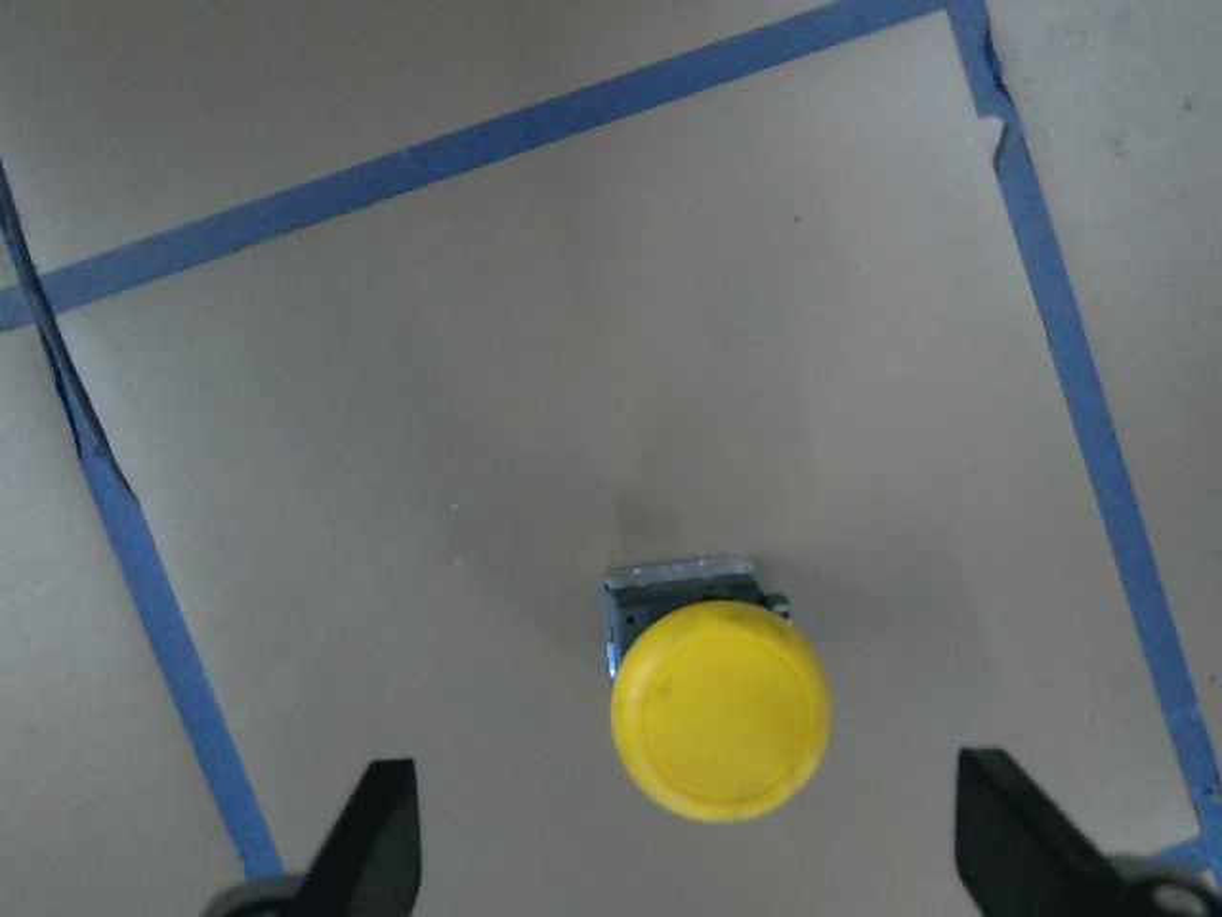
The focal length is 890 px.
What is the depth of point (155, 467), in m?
0.22
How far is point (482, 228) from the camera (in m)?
0.22
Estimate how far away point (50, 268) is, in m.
0.22
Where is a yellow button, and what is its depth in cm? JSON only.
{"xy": [718, 698], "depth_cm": 15.2}
